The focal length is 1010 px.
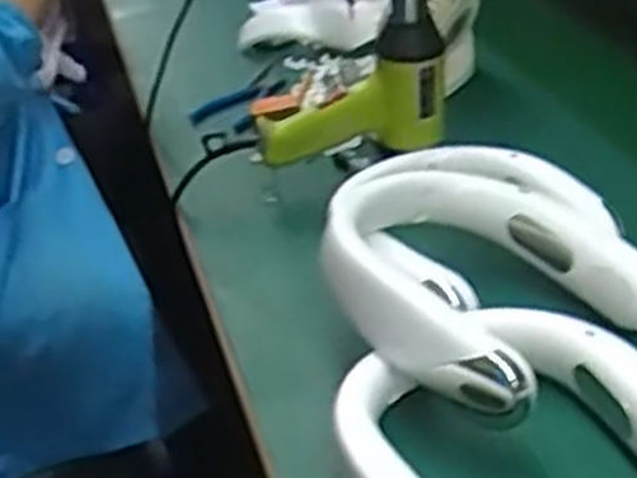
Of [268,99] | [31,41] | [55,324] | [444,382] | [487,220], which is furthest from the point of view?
[55,324]

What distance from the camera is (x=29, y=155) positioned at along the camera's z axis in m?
0.997

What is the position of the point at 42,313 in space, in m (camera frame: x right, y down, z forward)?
(-0.276, 0.074, 1.055)

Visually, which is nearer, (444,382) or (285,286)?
(444,382)

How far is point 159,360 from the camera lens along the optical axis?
1131 mm

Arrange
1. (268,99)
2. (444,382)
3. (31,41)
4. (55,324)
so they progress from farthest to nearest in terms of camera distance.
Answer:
(55,324)
(268,99)
(31,41)
(444,382)

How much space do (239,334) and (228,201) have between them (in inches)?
6.66

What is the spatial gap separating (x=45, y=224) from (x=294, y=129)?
32.9cm

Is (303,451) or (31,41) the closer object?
(303,451)

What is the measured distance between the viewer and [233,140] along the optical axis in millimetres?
839

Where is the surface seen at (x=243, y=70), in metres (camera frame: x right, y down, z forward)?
(-0.080, -0.181, 1.092)

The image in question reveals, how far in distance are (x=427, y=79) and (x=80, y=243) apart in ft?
1.398

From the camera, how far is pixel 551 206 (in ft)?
2.360

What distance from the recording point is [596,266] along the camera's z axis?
679 mm

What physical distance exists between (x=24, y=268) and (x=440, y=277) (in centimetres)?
50.6

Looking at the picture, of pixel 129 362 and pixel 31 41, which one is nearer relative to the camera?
pixel 31 41

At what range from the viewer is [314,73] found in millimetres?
1050

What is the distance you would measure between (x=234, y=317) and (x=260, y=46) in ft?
1.392

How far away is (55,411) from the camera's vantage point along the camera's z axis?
110.6cm

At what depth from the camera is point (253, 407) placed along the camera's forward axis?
673 millimetres

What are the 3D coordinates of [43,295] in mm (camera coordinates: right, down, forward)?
(-273, 55, 1048)

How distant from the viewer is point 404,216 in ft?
2.362

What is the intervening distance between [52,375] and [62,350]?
29 millimetres
